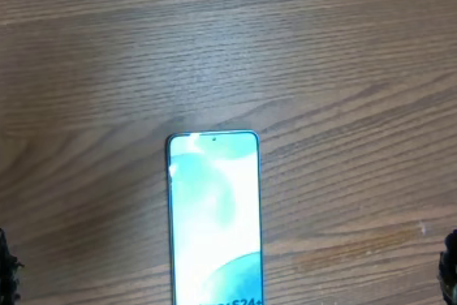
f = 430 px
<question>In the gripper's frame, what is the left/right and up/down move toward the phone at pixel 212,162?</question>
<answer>You'd move 0.2 cm left and 12.1 cm down.</answer>
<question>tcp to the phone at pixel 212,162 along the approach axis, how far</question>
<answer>Looks like 21.6 cm.</answer>
